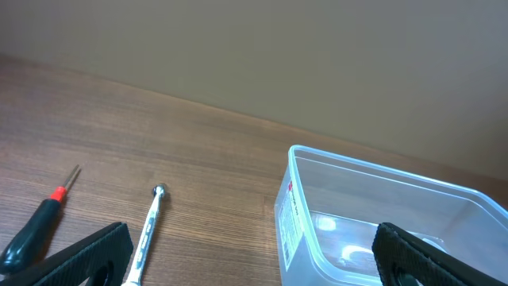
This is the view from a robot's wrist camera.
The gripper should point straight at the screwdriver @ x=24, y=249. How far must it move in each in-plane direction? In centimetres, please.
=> 19.4 cm left / 10.2 cm down
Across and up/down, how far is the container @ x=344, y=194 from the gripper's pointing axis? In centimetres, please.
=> 13.0 cm right / 15.8 cm down
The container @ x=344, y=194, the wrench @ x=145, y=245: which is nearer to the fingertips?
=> The wrench
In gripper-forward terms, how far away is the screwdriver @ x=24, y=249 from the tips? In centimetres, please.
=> 8.3 cm
